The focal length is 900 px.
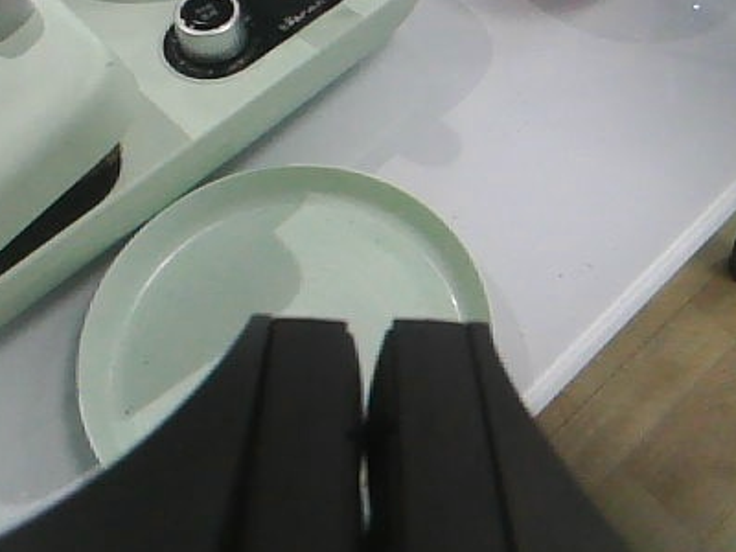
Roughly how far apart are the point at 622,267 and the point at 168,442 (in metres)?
0.379

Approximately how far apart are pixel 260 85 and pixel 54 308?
14.6 cm

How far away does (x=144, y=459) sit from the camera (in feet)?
0.271

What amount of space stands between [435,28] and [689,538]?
0.862 m

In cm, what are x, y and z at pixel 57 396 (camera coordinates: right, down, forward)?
(-14.0, 5.4, 41.9)

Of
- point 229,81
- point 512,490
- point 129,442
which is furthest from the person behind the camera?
point 229,81

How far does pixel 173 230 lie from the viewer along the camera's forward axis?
43.7 cm

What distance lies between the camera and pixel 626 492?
118.0 centimetres

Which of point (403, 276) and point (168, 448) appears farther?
point (403, 276)

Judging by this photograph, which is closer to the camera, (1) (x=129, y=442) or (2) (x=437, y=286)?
(1) (x=129, y=442)

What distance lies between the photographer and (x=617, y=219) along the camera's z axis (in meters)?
0.449

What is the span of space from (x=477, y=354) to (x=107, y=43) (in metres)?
0.383

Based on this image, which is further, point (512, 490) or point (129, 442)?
point (129, 442)

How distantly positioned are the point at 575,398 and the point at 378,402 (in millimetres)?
1180

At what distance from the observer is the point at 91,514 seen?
0.075m

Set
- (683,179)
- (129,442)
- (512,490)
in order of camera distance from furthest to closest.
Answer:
(683,179) > (129,442) > (512,490)

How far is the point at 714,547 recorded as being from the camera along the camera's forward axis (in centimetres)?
114.5

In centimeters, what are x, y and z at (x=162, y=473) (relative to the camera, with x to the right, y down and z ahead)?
(-1.8, 1.7, 8.0)

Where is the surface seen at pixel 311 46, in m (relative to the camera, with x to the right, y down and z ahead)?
(-0.028, -0.112, 0.433)

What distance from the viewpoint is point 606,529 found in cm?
7.9

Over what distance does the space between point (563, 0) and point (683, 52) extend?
0.075m

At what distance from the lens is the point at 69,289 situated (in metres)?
0.443

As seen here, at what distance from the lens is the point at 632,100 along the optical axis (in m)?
0.483
